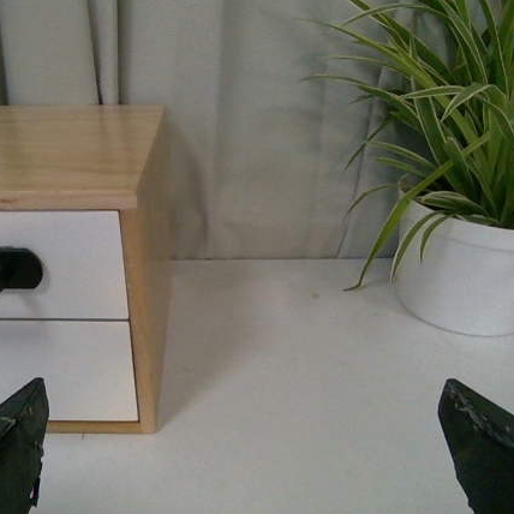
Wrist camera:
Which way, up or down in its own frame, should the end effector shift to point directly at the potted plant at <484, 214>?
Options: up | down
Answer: down
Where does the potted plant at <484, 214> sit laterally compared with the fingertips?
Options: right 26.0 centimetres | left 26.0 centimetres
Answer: right 26.0 centimetres
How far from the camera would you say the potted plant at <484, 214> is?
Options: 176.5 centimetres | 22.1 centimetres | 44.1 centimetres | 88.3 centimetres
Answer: 44.1 centimetres
